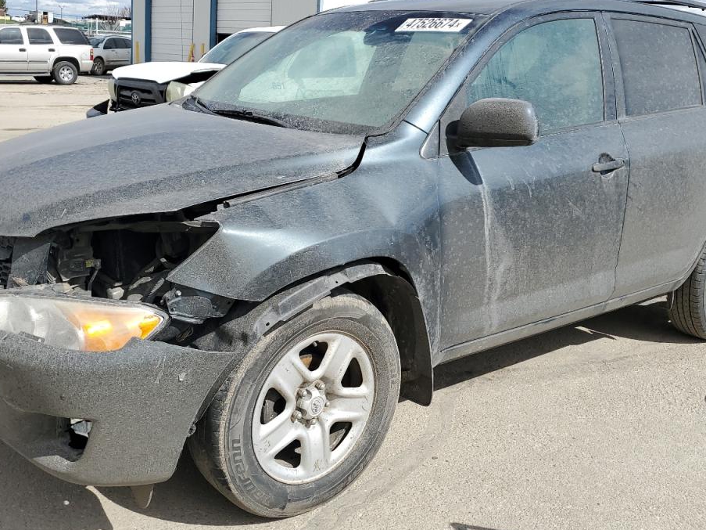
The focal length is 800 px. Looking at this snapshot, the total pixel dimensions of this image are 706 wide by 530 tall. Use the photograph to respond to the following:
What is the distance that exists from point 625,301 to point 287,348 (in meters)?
2.14

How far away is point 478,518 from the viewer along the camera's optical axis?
9.68ft

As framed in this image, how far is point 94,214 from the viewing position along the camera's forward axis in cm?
252

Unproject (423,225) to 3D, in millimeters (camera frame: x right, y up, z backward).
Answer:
(263, 150, -2984)

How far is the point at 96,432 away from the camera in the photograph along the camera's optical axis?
2.40 metres

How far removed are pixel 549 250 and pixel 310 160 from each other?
1.23m

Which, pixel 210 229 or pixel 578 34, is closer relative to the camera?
pixel 210 229

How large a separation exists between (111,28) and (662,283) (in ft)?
201

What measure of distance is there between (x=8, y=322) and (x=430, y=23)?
85.6 inches

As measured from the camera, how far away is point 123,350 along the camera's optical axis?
2.37m

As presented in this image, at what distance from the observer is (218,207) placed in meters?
2.61

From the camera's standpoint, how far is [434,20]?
353cm

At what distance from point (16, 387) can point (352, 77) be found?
1.94 m

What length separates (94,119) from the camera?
3.81 metres

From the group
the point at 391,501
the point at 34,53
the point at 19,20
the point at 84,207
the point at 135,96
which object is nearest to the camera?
the point at 84,207

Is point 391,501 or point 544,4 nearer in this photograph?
point 391,501

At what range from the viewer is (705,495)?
318cm

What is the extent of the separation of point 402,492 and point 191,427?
37.8 inches

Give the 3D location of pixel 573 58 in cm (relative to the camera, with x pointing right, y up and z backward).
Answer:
(102, 96, -367)

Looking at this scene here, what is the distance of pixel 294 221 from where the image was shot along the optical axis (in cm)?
262

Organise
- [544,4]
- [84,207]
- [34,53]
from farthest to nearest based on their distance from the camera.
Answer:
[34,53] > [544,4] > [84,207]

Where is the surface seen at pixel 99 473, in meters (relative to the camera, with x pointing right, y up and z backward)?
(-0.77, -0.63, -2.45)

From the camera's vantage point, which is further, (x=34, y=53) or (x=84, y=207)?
(x=34, y=53)
